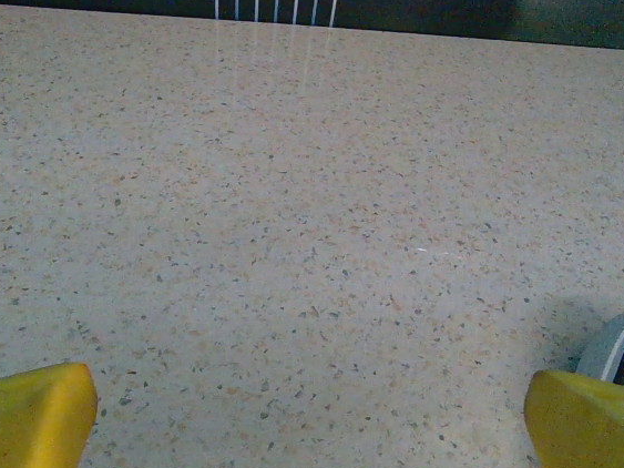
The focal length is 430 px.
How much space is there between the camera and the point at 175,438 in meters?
0.16

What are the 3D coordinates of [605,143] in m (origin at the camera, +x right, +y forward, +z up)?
(0.233, 0.344, 0.072)

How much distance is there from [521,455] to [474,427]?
0.02m

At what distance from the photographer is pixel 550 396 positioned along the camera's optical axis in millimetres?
86

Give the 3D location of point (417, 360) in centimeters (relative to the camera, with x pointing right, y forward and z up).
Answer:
(4.6, 19.1, -5.6)

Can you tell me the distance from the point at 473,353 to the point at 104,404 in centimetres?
15.7

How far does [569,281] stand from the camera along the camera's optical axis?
0.24m

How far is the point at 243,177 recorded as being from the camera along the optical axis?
256 millimetres

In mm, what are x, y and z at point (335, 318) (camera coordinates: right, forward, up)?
(11, 200, -39)

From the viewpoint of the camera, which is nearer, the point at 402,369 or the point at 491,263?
the point at 402,369

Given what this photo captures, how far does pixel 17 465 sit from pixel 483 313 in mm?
197

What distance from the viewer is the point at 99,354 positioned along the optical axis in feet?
0.56

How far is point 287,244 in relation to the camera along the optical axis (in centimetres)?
22.6

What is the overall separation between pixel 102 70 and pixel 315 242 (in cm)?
21.8

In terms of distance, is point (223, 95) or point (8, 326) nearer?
point (8, 326)

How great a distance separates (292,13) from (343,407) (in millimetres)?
371

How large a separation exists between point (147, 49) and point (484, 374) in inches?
13.15

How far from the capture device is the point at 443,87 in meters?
0.37

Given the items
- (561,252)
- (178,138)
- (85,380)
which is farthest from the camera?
(178,138)

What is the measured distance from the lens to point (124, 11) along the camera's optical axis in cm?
39.1

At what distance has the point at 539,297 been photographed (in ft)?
0.74

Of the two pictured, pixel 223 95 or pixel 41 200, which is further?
pixel 223 95

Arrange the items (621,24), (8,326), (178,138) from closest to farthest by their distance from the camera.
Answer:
(8,326) < (178,138) < (621,24)
